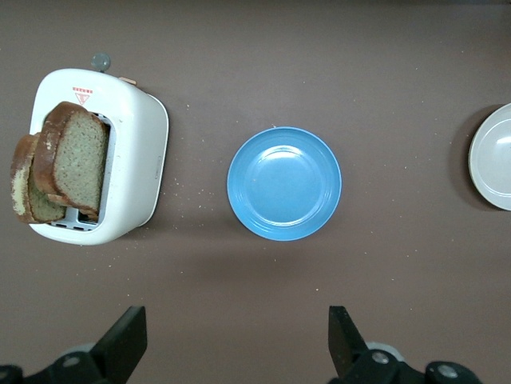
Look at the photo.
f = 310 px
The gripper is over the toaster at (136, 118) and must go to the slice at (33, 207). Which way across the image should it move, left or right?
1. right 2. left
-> 2.
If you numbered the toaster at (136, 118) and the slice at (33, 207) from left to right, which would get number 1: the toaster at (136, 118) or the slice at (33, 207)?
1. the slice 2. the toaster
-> 1.
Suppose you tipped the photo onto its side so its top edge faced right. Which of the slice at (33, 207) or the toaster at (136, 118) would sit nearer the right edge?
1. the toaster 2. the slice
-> 1.
